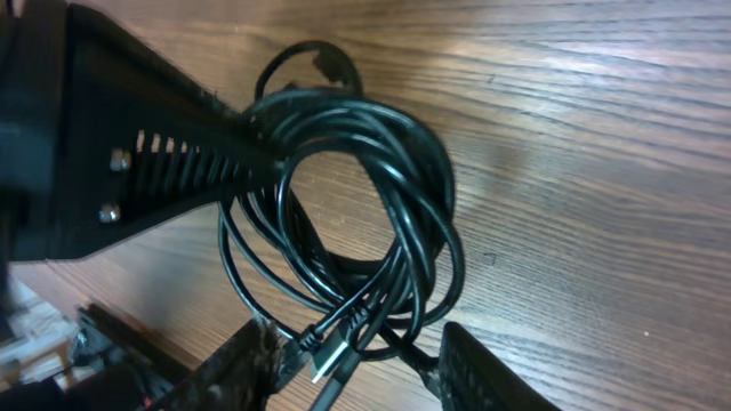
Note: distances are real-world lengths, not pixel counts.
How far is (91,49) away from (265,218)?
88 mm

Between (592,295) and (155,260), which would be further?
(155,260)

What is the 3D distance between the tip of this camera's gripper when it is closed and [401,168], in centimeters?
6.4

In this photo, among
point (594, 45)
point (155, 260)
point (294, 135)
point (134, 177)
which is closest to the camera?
point (134, 177)

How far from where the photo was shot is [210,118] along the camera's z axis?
124 mm

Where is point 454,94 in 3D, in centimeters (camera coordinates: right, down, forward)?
(5.6, -6.7, 22.6)

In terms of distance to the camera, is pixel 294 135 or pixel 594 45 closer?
pixel 294 135

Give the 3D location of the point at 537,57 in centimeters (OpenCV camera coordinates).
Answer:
(9.6, -8.0, 20.1)

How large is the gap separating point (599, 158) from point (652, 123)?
2.7 cm

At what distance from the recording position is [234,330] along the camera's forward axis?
373mm

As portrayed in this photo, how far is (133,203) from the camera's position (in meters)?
0.125

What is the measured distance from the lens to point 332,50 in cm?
26.1

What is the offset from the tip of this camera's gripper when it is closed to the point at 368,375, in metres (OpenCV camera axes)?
(0.005, 0.104, 0.204)

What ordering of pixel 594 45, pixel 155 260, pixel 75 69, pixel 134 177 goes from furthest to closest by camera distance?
1. pixel 155 260
2. pixel 594 45
3. pixel 134 177
4. pixel 75 69

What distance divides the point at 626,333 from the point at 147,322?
19.18 inches

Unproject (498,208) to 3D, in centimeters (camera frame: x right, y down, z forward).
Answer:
(8.3, 0.3, 22.5)

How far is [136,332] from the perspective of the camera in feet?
1.549

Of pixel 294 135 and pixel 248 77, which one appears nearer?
pixel 294 135

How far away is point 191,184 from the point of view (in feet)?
0.446

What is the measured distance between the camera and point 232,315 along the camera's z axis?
371 mm

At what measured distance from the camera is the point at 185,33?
0.333 metres

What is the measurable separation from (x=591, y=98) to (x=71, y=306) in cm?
70.2

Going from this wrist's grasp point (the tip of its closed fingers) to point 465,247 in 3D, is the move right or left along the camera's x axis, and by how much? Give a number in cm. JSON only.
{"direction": "right", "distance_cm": 6.7}

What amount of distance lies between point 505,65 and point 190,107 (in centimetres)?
17.1

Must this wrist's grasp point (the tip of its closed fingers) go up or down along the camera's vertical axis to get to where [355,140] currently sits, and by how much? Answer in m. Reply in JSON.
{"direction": "up", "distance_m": 0.059}

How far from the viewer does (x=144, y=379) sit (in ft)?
1.380

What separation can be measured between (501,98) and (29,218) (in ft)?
0.706
